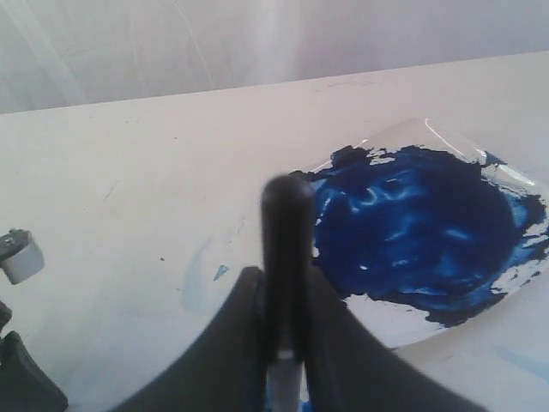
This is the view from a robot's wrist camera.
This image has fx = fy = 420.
The point at (434, 315) and the point at (411, 376): which of them is farther from the lens?
The point at (434, 315).
Can you tell how far the point at (389, 263) is from the camera?
386 mm.
Note to self: check how much farther the point at (276, 173) is from the camera than the point at (525, 313).
203 mm.
From where this photo was taken, how far away is the point at (224, 206)?
510 mm.
The point at (434, 315) to the point at (411, 376), how far?
297 mm.
What's the depth of the point at (109, 354) in this frame?
392 mm.
